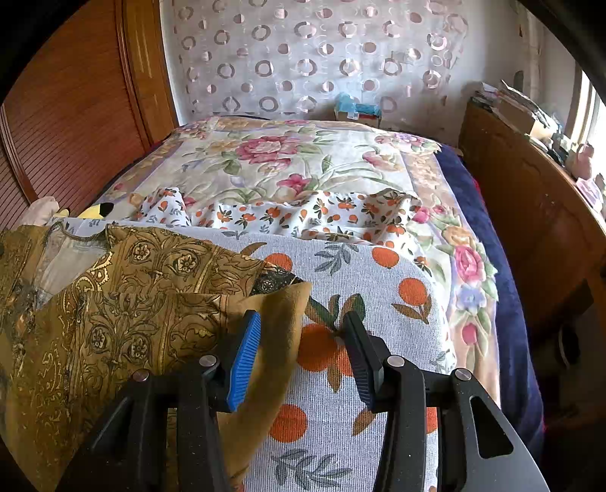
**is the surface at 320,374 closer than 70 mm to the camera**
No

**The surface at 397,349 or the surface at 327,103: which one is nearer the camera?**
The surface at 397,349 is the nearer one.

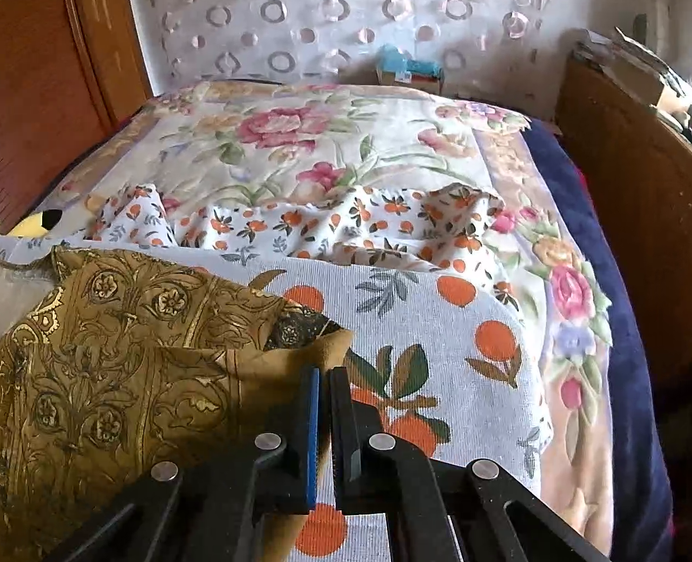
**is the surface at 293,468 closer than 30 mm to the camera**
No

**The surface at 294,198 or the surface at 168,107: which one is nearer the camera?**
The surface at 294,198 is the nearer one.

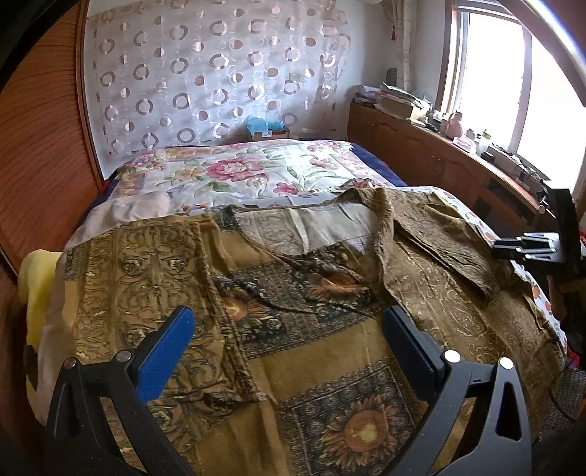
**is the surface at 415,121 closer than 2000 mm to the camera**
Yes

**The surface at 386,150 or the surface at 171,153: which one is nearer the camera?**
The surface at 171,153 is the nearer one.

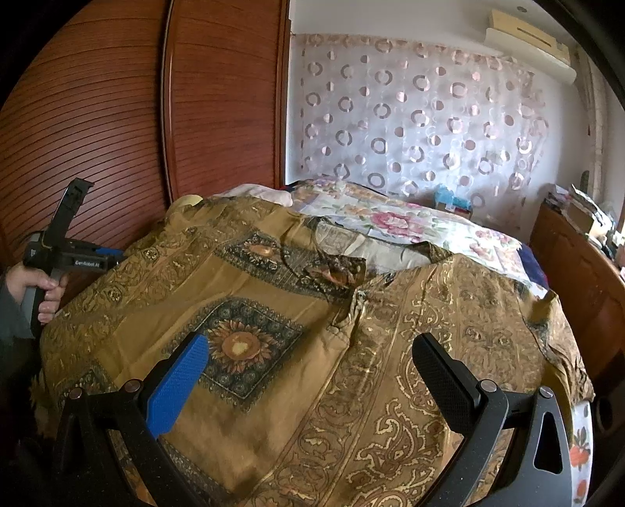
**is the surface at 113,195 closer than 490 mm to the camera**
No

